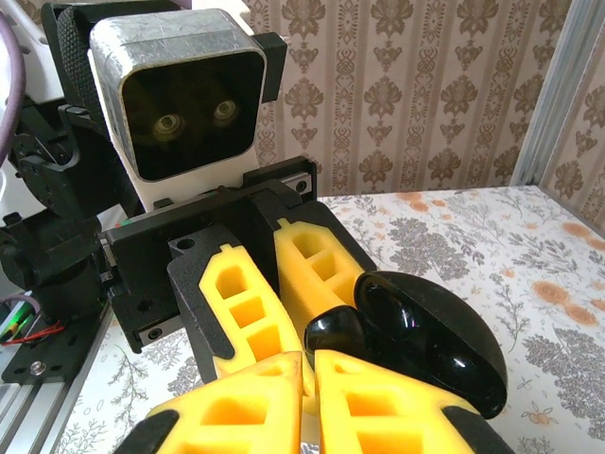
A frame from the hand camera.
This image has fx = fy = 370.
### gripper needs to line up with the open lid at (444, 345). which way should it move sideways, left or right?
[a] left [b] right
[b]

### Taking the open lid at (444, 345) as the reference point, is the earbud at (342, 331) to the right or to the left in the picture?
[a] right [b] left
[b]

